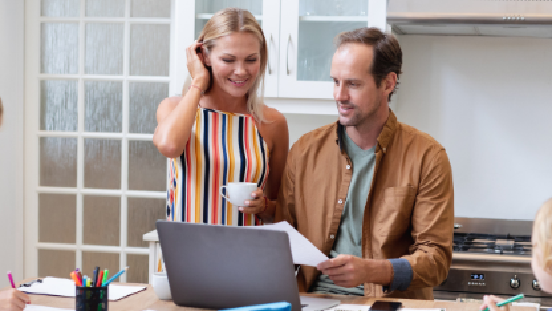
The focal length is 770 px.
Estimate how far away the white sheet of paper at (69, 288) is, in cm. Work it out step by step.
Endpoints: (22, 283), (135, 293)
Real size ~ 29.1 cm
Apparent size = sqrt((135 - 22)**2 + (293 - 283)**2) = 113 px
Distance = focal length * real size / apparent size = 770 * 29.1 / 113 = 198.3 cm
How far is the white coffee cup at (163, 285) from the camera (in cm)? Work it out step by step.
Endpoints: (157, 272), (164, 300)
Real size ~ 6.8 cm
Apparent size = sqrt((164 - 157)**2 + (300 - 272)**2) = 29 px
Distance = focal length * real size / apparent size = 770 * 6.8 / 29 = 180.6 cm
